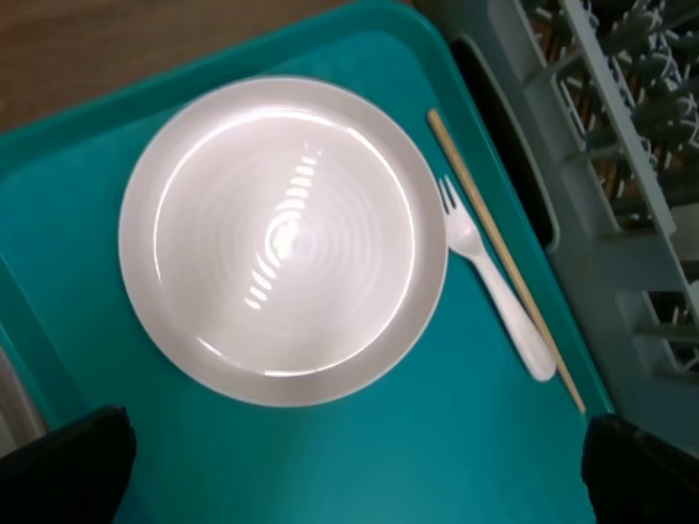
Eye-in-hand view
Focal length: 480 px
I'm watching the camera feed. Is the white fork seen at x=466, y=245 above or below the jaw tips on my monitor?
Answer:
above
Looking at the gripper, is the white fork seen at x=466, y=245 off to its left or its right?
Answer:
right
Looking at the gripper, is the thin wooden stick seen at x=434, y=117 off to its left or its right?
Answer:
right
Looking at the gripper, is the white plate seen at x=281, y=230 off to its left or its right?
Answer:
left
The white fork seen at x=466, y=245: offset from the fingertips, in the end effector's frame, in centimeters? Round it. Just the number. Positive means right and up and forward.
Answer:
7, -5, 22
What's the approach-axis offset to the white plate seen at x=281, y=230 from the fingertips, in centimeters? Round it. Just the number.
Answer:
19
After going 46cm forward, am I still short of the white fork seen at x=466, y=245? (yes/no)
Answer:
no
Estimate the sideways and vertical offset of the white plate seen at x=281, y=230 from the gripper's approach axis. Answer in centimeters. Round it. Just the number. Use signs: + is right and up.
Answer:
-5, -3
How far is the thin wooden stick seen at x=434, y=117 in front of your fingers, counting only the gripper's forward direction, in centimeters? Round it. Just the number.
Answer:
25
